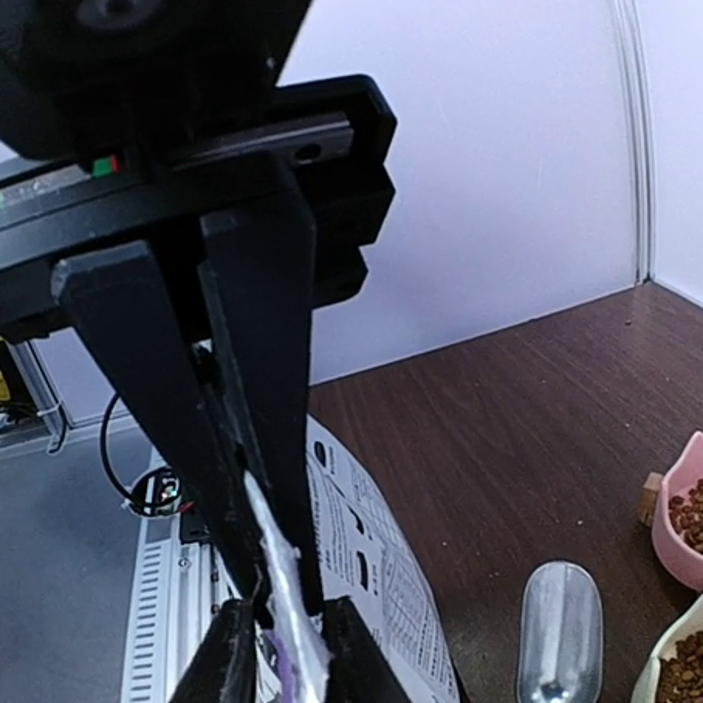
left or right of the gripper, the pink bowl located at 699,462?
Right
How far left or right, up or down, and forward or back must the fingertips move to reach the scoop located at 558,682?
Right: 18.2 cm; down: 22.4 cm; forward: 8.6 cm
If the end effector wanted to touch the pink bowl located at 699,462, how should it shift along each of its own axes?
Right: 35.8 cm; down: 14.7 cm; forward: 20.9 cm
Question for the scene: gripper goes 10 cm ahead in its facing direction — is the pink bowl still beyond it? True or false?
True
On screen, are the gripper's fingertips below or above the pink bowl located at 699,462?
Below
